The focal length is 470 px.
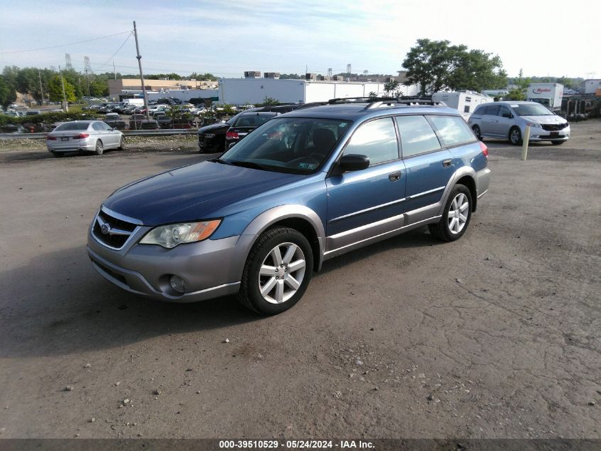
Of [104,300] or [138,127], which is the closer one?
[104,300]

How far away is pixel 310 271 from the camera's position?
4.28 metres

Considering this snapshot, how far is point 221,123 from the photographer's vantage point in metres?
17.9

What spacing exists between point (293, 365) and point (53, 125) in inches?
1334

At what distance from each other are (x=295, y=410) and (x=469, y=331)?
172 centimetres

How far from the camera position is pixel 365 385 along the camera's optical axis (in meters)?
3.14

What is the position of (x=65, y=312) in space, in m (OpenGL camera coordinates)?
(-2.10, -0.78, -4.21)

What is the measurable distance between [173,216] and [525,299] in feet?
10.8

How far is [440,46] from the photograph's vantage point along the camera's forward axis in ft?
206

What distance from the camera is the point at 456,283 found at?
4.82m

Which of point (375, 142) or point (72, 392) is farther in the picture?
point (375, 142)

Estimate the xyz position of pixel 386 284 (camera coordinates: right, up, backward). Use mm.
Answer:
(872, -600, -4798)

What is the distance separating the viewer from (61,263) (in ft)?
17.9

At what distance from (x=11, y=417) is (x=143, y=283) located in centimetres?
121

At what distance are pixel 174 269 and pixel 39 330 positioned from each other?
1.36 meters

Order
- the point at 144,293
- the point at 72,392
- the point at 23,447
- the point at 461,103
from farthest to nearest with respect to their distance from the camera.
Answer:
the point at 461,103 > the point at 144,293 > the point at 72,392 > the point at 23,447

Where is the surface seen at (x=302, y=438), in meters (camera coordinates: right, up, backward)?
(0.01, -1.21, -2.68)

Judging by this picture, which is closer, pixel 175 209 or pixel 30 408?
pixel 30 408

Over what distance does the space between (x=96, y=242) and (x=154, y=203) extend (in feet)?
2.25

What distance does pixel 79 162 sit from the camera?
1521 centimetres

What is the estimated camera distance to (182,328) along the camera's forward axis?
3.92 metres

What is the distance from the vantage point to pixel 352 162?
4.28m

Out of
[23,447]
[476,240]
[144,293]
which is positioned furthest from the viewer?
[476,240]
